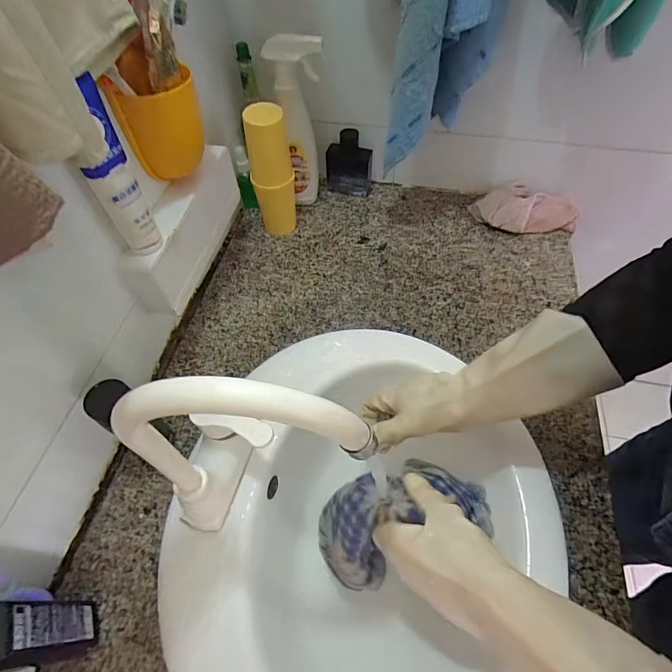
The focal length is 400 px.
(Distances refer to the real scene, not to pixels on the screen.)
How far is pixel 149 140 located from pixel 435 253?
1.524 ft

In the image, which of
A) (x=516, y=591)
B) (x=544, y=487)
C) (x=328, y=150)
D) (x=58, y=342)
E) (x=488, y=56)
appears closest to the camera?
(x=516, y=591)

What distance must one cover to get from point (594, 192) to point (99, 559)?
1006 mm

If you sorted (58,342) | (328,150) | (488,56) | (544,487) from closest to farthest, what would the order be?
(58,342), (544,487), (488,56), (328,150)

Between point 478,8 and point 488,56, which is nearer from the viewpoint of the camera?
point 478,8

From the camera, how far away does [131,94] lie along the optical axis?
0.41 metres

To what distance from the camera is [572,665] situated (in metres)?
0.25

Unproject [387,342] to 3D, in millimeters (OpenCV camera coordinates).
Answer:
(76, 9, 593)

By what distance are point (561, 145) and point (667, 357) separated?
51.8 cm

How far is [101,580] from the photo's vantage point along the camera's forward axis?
17.27 inches

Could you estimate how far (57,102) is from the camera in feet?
0.87

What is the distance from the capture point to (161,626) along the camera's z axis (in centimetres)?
40.8

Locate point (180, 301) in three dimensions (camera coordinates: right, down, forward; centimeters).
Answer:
(-20.3, -4.4, 52.2)

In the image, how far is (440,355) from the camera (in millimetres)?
580

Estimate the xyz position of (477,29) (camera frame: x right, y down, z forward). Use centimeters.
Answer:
(17.2, -37.2, 48.8)

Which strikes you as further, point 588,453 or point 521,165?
point 521,165

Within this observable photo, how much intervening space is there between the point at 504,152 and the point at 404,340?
0.42m

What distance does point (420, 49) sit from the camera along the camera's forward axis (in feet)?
1.61

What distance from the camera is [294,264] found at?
27.21 inches

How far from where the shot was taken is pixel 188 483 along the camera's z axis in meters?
0.40

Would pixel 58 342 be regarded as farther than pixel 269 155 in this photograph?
No

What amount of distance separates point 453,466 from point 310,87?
60.5 cm

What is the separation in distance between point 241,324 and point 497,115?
52.9cm
